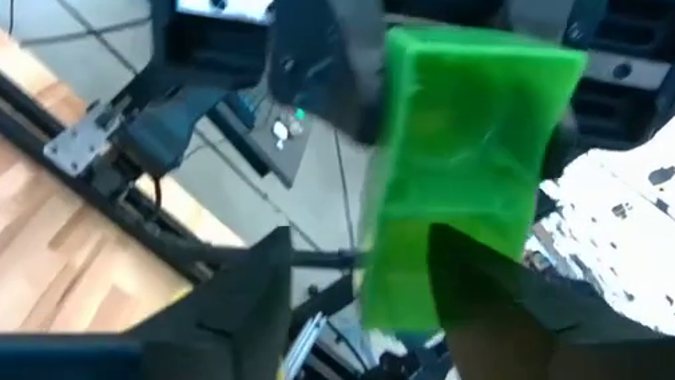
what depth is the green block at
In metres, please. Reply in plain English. Depth: 0.089 meters.
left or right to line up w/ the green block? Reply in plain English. Pretty sure it's right.
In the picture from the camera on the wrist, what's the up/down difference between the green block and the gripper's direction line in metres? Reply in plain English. A correction of 0.041 meters up.
